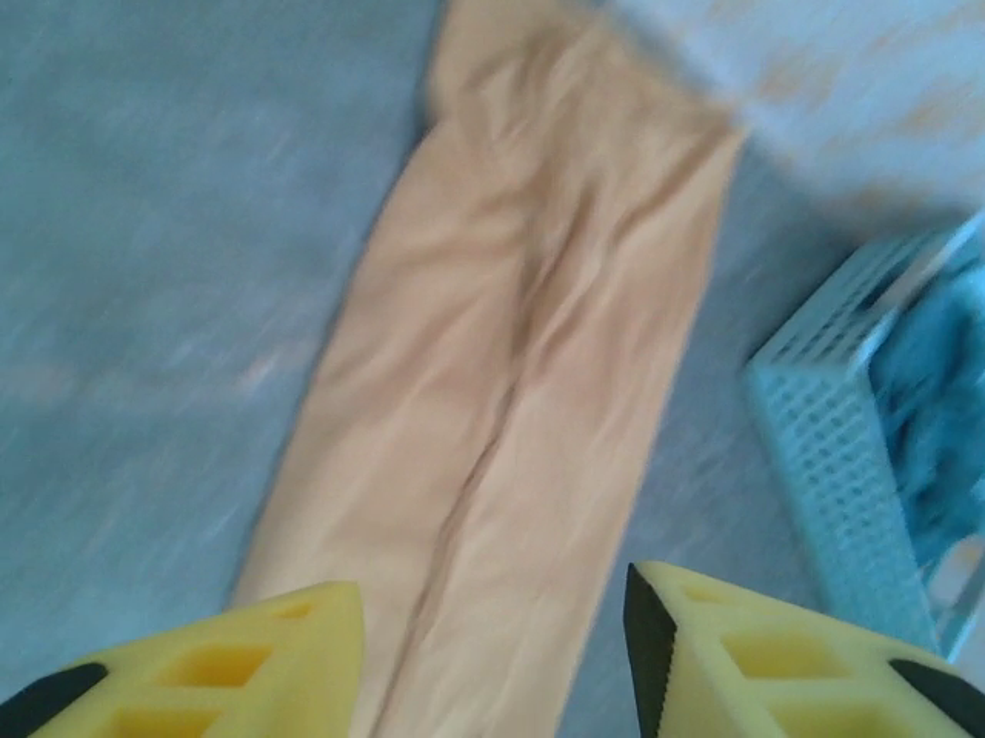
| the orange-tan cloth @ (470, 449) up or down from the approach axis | down |
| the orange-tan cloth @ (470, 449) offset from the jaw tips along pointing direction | 19.5 cm |
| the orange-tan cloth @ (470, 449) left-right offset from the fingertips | left by 1.2 cm |
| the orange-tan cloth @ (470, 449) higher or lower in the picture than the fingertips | higher |
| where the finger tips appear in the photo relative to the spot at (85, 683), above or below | above |
